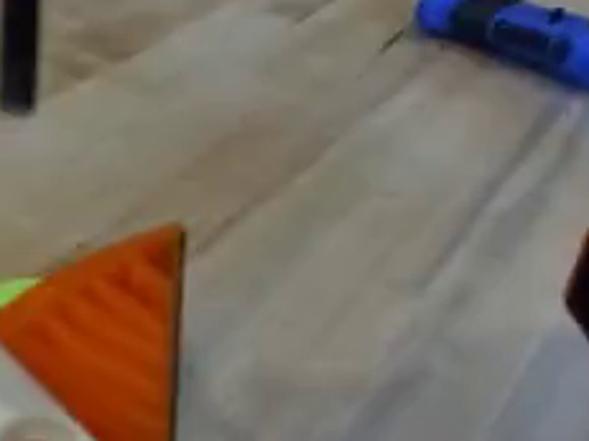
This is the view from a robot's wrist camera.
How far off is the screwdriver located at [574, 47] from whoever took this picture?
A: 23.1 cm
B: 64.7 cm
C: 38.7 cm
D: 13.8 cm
B
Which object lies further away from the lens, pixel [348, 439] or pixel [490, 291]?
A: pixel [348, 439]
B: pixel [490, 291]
B
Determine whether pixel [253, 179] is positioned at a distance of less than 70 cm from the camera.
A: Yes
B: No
A
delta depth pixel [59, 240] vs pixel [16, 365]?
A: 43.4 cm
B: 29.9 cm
B
